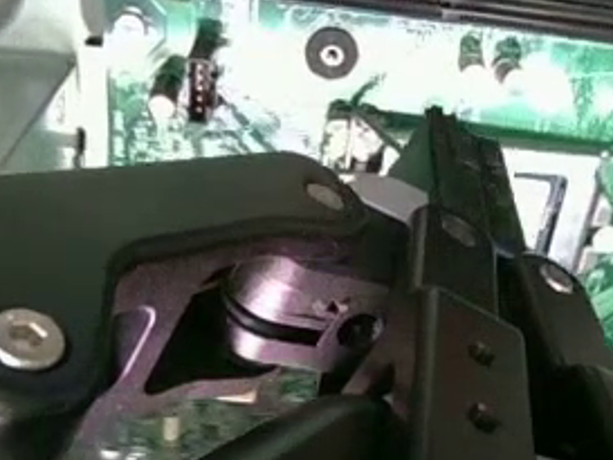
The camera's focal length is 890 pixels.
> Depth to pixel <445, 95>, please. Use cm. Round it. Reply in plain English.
Relative to the camera, pixel <445, 95> sits at a depth of 20 cm.
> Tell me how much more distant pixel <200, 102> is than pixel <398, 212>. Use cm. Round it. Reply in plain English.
The range offset of pixel <200, 102> beyond pixel <398, 212> is 6 cm.
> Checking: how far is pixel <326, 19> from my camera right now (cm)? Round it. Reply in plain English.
Looking through the camera, pixel <326, 19> is about 19 cm away.
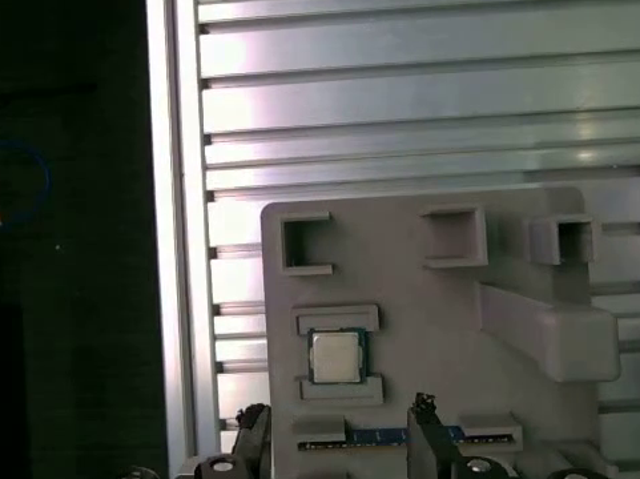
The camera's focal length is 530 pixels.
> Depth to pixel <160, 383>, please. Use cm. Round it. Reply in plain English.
Relative to the camera, pixel <160, 383> sits at a depth of 125 cm.
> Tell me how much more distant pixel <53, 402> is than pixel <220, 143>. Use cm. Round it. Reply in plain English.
The range offset of pixel <53, 402> beyond pixel <220, 143> is 89 cm.
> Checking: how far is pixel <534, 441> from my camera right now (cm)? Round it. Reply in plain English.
Looking through the camera, pixel <534, 441> is about 36 cm away.
